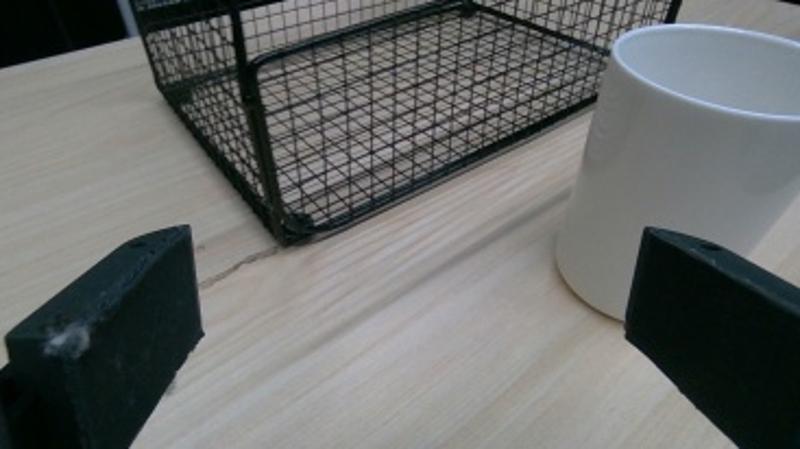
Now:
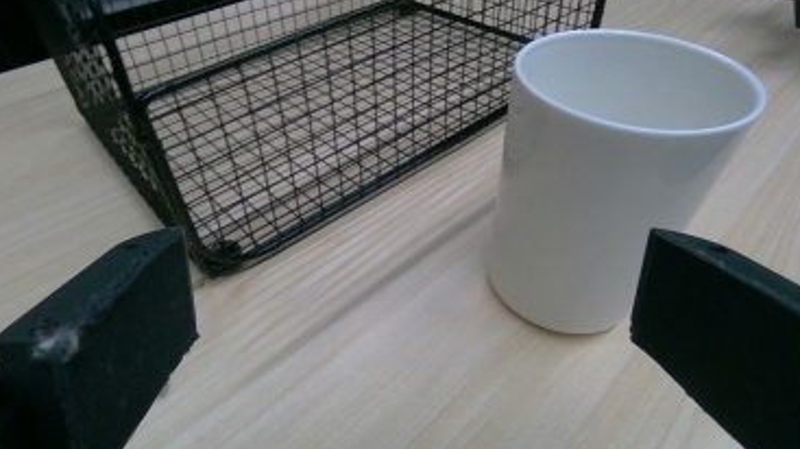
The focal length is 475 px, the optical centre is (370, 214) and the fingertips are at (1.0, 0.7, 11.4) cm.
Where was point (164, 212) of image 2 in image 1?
[239, 182]
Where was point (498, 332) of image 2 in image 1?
[565, 318]
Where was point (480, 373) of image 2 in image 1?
[548, 355]
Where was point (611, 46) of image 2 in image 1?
[710, 41]
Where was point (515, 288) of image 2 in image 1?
[585, 277]
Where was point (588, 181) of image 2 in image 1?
[680, 166]
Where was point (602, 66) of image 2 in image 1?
[701, 58]
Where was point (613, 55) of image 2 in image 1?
[712, 49]
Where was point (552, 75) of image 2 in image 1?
[651, 62]
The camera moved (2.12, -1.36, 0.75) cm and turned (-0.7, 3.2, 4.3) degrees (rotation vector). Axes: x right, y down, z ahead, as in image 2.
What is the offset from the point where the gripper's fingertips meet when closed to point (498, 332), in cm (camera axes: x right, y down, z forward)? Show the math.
In image 1: (565, 318)
Lens distortion: small
Without the rotation = (565, 318) rotated by (0.7, -3.2, -4.3) degrees = (541, 296)
Disparity in x = 541 - 498 = 43 px
Pixels from centre = 541 - 370 = 171 px
Depth = (focal length * move right - pixels from centre * move ahead) / disparity = (475 * 2.12 - 171 * 0.75) / 43 = (1007 - 128.25) / 43 = 878.75 / 43 = 20.4 cm
Right of the camera = (x - centre x) * depth / focal length = (498 - 370) * 20.4 / 475 = 5.5 cm
Down from the camera = (y - centre y) * depth / focal length = (332 - 214) * 20.4 / 475 = 5.1 cm
Offset = (right, down, depth) - fingertips = (5.5, 5.1, 20.4) - (1.0, 0.7, 11.4) = (4.5, 4.4, 9.0) cm
Would closing now pinch that exact spot? no
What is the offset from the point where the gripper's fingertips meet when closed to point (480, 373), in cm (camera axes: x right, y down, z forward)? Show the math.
In image 1: (548, 355)
Lens distortion: small
Without the rotation = (548, 355) rotated by (0.7, -3.2, -4.3) degrees = (527, 334)
Disparity in x = 527 - 480 = 47 px
Pixels from centre = 527 - 370 = 157 px
Depth = (focal length * move right - pixels from centre * move ahead) / disparity = (475 * 2.12 - 157 * 0.75) / 47 = (1007 - 117.75) / 47 = 889.25 / 47 = 18.9 cm
Right of the camera = (x - centre x) * depth / focal length = (480 - 370) * 18.9 / 475 = 4.4 cm
Down from the camera = (y - centre y) * depth / focal length = (373 - 214) * 18.9 / 475 = 6.3 cm
Offset = (right, down, depth) - fingertips = (4.4, 6.3, 18.9) - (1.0, 0.7, 11.4) = (3.4, 5.6, 7.5) cm
Would closing now pinch that exact spot? no
